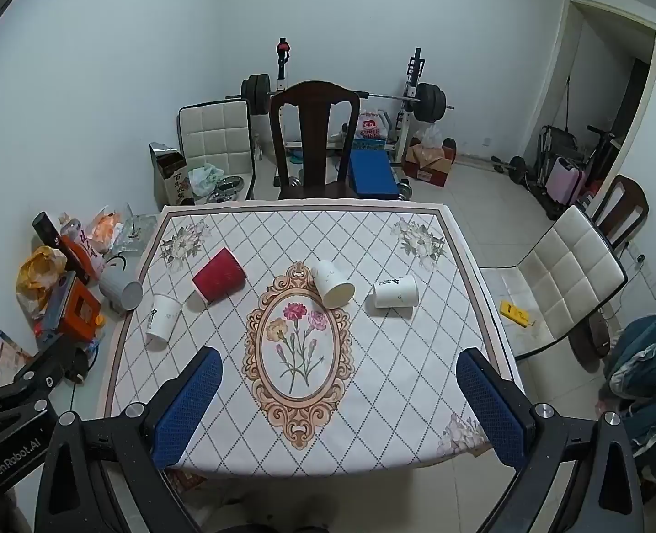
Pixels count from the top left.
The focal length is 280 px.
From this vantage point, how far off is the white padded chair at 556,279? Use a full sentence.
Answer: The estimated depth of the white padded chair at 556,279 from the camera is 862 mm.
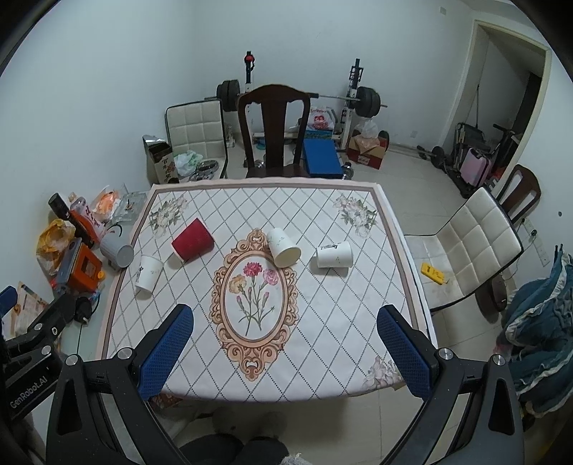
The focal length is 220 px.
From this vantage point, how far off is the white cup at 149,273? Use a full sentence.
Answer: The estimated depth of the white cup at 149,273 from the camera is 496 mm.
